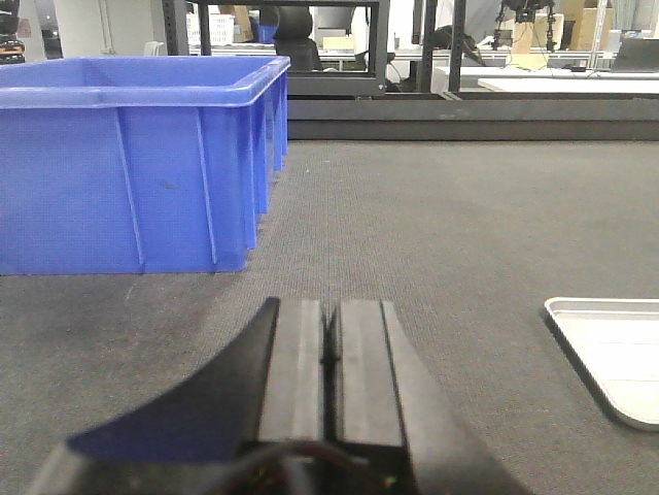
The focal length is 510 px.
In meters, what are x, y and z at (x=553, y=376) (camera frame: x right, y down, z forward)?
(0.154, 0.099, 0.335)

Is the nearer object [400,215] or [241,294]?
[241,294]

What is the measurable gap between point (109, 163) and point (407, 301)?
10.75 inches

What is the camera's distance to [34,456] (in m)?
0.269

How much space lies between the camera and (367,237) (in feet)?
1.844

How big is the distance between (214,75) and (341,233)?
407 millimetres

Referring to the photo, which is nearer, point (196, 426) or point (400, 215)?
point (196, 426)

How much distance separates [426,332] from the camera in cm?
38.5

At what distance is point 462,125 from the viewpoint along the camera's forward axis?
1.054m

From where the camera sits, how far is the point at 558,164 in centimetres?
87.1

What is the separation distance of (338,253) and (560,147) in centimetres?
67.7

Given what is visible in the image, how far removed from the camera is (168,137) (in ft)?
1.359

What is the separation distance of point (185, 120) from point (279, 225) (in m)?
0.212

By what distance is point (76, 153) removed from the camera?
0.419 meters

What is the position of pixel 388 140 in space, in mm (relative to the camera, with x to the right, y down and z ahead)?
(146, -175, 1052)

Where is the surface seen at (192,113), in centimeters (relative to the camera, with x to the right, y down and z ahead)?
(-10.0, -8.9, 40.6)

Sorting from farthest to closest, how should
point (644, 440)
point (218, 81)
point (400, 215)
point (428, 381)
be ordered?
point (218, 81) → point (400, 215) → point (644, 440) → point (428, 381)

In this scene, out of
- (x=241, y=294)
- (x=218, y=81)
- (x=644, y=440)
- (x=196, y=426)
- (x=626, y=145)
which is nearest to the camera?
(x=196, y=426)

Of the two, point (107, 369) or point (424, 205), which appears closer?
point (107, 369)

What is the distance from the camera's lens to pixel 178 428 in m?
0.066

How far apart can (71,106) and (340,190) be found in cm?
39.7

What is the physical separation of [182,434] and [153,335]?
1.094 feet

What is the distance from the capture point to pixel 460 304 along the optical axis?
1.392ft
